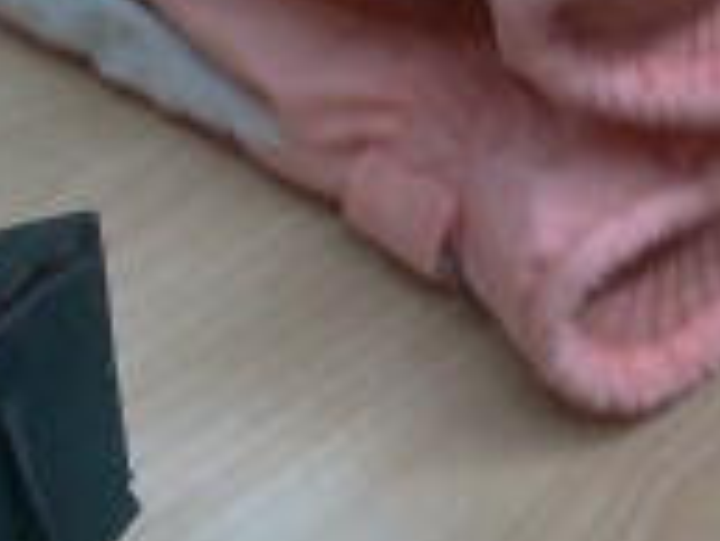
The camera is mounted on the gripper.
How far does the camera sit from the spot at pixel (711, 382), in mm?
Around 205 mm
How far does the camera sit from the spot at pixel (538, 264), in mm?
Around 179 mm
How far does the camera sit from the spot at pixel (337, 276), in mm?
Around 220 mm
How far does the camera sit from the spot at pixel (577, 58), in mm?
Around 173 mm
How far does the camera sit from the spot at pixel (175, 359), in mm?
Around 205 mm
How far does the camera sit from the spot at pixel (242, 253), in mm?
Around 223 mm
